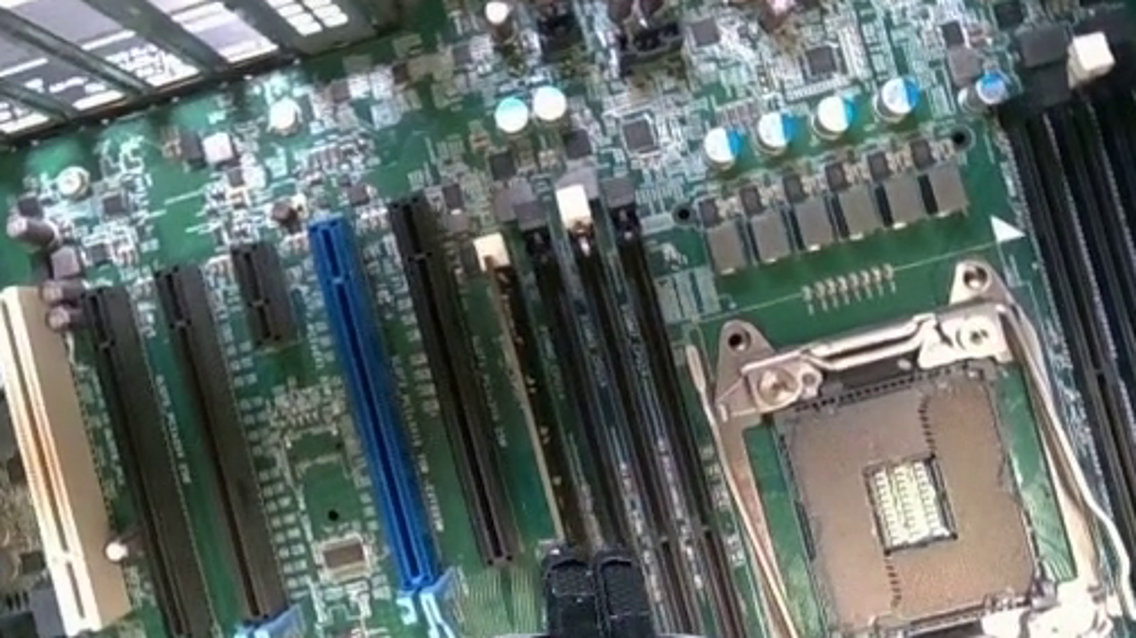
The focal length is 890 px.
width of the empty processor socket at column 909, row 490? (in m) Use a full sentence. The empty processor socket at column 909, row 490 is roughly 0.048 m across.
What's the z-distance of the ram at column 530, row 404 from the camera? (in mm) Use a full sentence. The z-distance from the camera to the ram at column 530, row 404 is 214 mm.
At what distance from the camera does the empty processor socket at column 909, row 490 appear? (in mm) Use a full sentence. Measured from the camera, the empty processor socket at column 909, row 490 is 207 mm away.
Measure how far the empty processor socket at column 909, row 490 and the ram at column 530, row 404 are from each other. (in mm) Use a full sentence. The real-world distance between the empty processor socket at column 909, row 490 and the ram at column 530, row 404 is approximately 91 mm.
